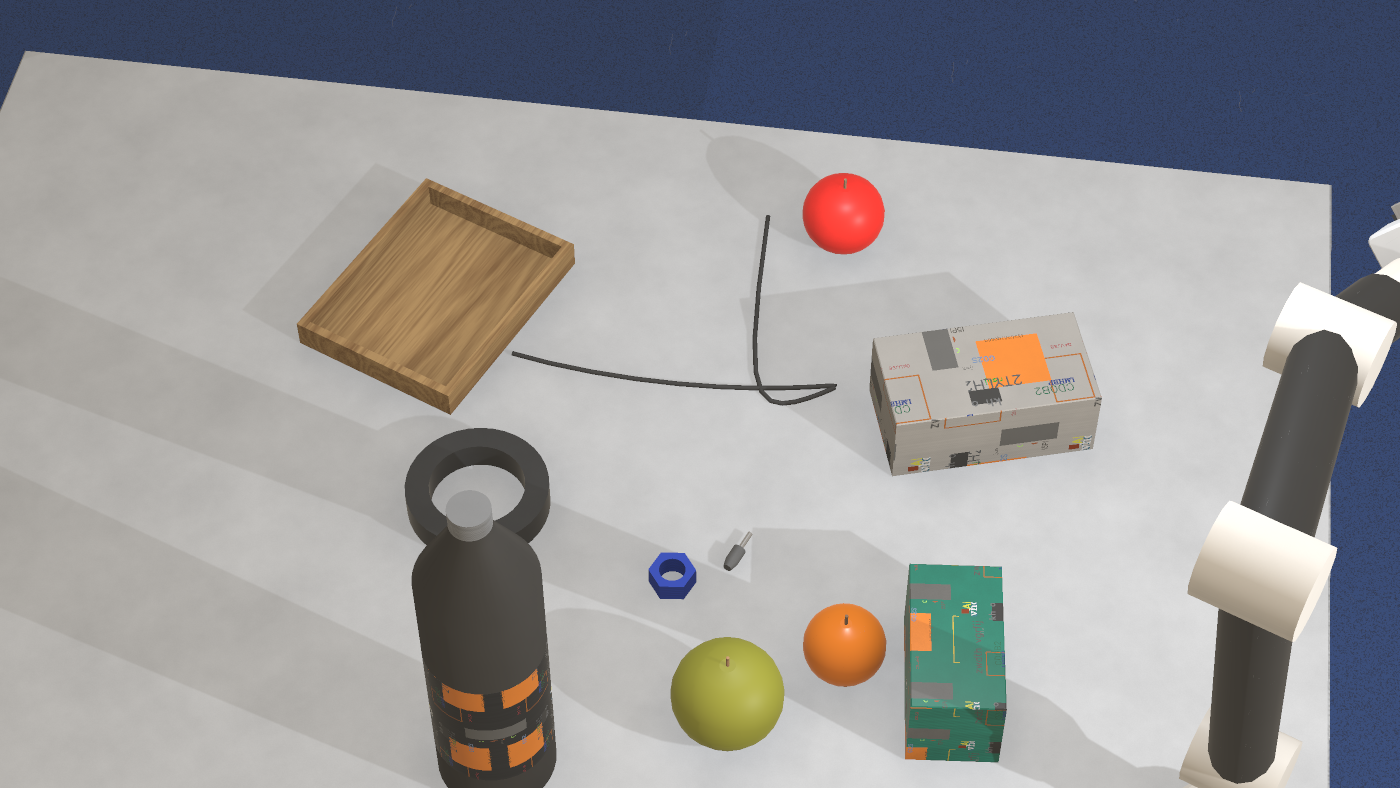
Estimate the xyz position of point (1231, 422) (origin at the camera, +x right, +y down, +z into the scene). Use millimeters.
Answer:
(431, 23, 2233)

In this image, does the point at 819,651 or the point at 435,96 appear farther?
the point at 435,96

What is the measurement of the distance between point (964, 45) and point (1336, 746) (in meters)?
1.042

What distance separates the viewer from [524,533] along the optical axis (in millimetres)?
2146

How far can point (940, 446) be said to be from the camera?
85.76 inches

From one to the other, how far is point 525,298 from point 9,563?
46.8 centimetres

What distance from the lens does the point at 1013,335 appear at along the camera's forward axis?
220.3 cm

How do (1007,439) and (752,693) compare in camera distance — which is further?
(1007,439)

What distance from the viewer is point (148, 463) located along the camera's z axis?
7.249ft

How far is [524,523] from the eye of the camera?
2.142m

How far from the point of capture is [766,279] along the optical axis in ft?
7.643

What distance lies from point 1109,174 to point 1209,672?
0.515 metres

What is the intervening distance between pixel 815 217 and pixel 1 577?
0.723 metres

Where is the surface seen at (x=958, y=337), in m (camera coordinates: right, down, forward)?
(0.207, -0.045, 2.202)

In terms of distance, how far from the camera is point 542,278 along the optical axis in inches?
90.49

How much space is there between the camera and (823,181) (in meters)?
2.320

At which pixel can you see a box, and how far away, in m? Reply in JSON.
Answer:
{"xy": [984, 393], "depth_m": 2.166}
